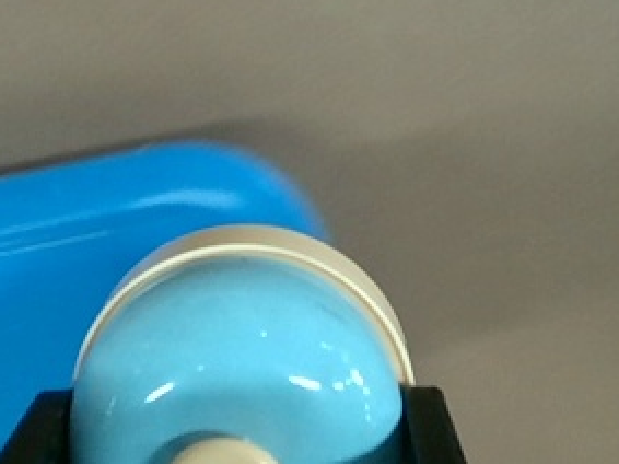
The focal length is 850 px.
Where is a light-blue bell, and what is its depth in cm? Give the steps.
Position in the image: (235, 432)
Opposite edges: (73, 401), (401, 435)
Span in pixels = √((401 - 73)² + (435 - 401)²) = 330 px
Physical span ≈ 5.4 cm
Depth = focal length · physical span / span in pixels = 850 · 5.4 / 330 = 13.9 cm
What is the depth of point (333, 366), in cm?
13.4
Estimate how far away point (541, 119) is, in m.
0.242
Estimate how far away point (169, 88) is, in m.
0.235
